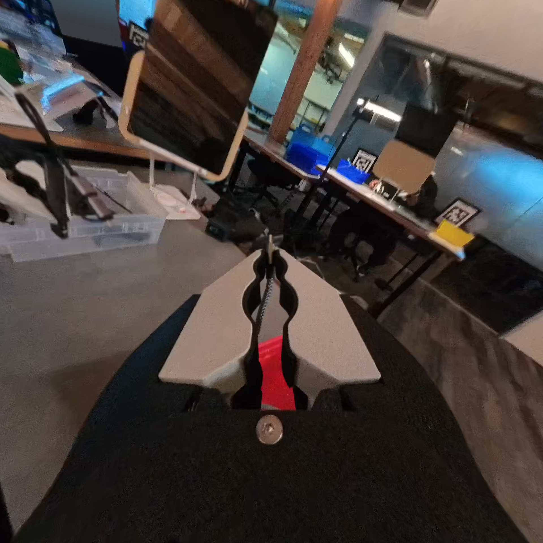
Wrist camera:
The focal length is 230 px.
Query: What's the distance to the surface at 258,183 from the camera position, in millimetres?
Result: Approx. 2958 millimetres
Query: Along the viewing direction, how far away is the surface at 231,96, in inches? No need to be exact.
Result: Approx. 25 inches
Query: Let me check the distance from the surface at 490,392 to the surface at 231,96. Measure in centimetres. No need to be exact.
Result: Approx. 290 centimetres
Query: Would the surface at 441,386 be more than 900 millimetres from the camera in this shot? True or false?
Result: True
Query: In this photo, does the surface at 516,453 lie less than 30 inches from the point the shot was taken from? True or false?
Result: False
